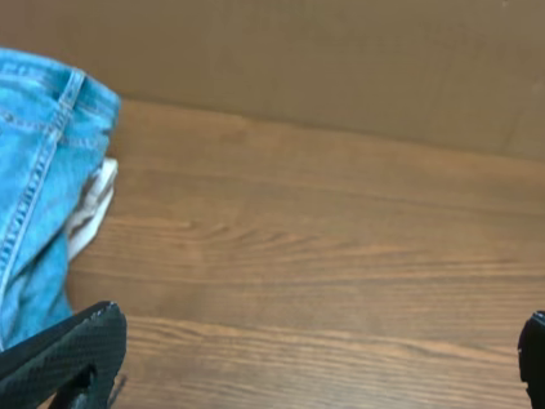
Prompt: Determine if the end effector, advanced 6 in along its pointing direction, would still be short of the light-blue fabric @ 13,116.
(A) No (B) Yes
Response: B

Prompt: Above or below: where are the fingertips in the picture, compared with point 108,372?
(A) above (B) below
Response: A

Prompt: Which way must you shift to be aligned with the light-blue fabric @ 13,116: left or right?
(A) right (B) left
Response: B

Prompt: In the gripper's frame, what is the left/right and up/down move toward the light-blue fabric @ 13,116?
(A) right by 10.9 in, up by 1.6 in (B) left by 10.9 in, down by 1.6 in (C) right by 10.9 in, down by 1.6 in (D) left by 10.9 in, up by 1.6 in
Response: B

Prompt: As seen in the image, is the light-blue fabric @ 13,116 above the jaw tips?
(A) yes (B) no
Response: A

